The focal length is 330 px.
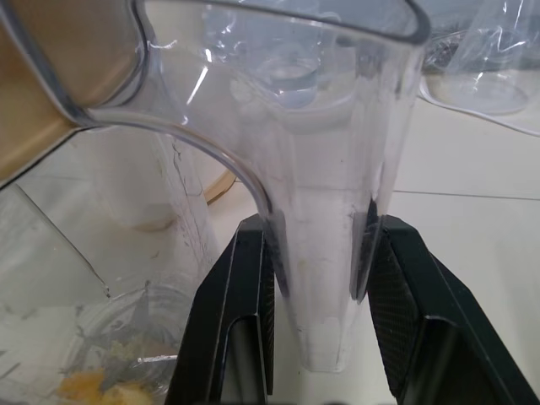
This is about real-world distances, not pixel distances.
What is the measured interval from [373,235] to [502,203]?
232 mm

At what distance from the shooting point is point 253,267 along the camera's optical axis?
0.067 meters

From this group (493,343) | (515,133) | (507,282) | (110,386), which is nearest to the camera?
(493,343)

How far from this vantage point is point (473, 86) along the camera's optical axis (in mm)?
374

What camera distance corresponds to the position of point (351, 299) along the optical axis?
8.3 centimetres

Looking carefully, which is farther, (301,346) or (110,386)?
(110,386)

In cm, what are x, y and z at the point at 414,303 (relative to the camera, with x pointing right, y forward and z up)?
(2.7, 6.1, -1.9)

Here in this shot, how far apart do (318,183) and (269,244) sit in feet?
0.088

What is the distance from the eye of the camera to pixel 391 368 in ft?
0.230

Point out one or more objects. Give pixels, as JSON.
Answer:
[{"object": "blender jar", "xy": [278, 127]}]

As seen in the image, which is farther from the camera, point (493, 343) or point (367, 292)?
point (367, 292)

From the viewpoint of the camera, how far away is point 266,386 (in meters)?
0.069

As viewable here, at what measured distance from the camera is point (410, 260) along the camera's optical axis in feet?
0.223

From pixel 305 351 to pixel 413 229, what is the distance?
0.047 meters

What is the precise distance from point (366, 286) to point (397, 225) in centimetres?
1.7

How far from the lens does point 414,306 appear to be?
2.37 inches

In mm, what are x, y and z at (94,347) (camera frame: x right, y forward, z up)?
(-76, 146, -65)

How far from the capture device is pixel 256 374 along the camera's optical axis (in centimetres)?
6.5
